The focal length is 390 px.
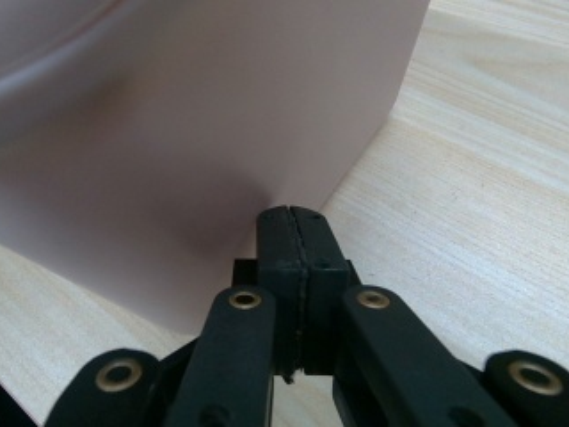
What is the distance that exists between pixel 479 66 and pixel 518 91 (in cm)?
2.3

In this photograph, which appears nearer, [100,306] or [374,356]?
[374,356]

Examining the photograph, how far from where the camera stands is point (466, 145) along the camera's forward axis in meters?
0.182

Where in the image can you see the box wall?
(144,134)

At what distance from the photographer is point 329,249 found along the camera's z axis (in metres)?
0.086

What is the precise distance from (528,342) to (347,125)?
0.100 m

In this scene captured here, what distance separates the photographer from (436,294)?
0.151m

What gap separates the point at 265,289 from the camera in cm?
7.5

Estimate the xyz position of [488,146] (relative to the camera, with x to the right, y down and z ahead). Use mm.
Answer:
(92, -30, 182)

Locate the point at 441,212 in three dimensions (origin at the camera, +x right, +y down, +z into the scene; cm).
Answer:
(6.5, 0.0, 16.7)

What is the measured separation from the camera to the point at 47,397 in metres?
0.135

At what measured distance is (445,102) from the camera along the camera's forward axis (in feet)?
0.637

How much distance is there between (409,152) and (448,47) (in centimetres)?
7.3

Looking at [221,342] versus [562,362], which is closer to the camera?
[221,342]

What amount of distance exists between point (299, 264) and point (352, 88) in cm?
6.4

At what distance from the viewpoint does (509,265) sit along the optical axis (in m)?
0.156

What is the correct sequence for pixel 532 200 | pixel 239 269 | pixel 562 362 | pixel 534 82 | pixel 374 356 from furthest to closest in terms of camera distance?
1. pixel 534 82
2. pixel 532 200
3. pixel 562 362
4. pixel 239 269
5. pixel 374 356

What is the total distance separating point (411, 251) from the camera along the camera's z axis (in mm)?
160
